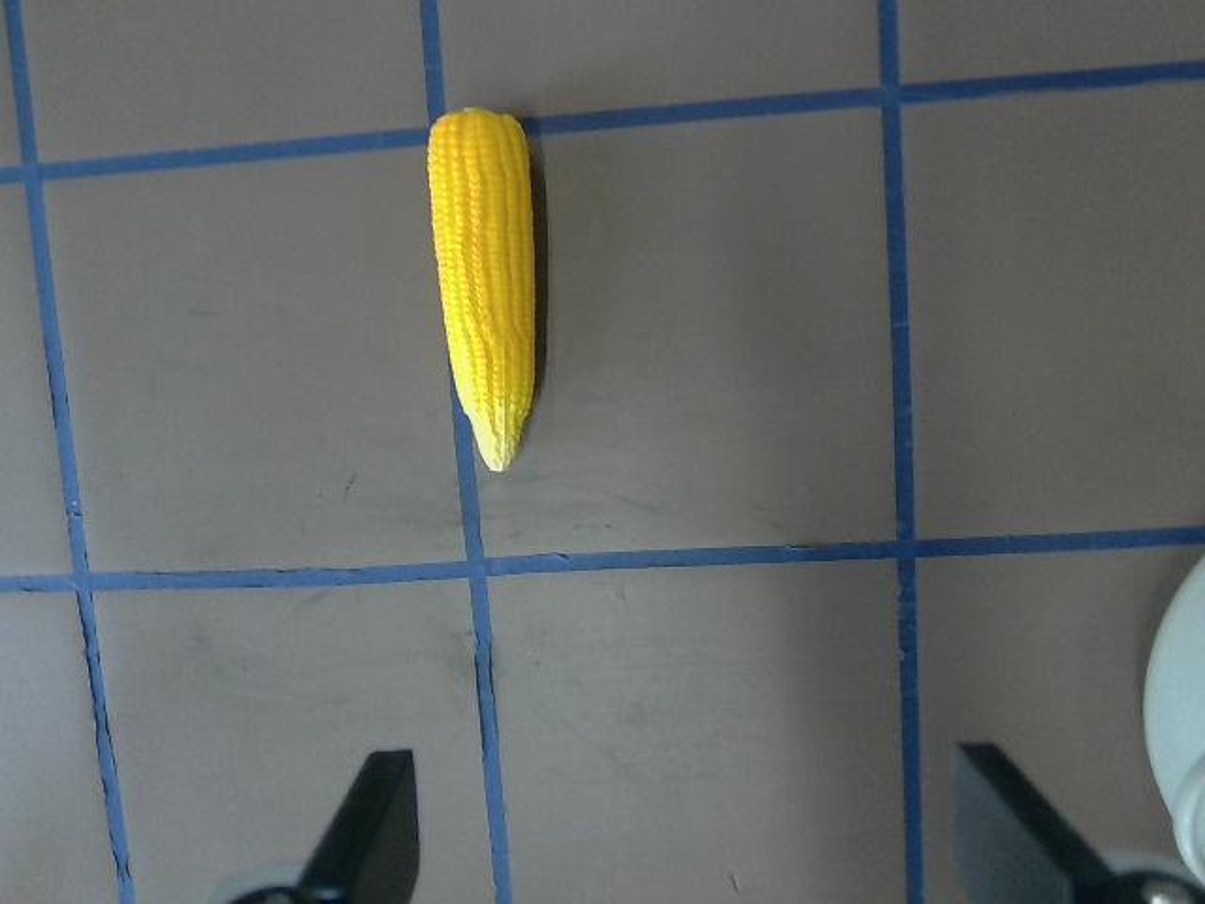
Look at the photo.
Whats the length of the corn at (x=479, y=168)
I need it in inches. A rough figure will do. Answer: 7 inches.
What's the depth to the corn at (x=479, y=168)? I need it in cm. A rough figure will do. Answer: Close to 43 centimeters.
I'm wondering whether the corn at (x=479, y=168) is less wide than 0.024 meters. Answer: no
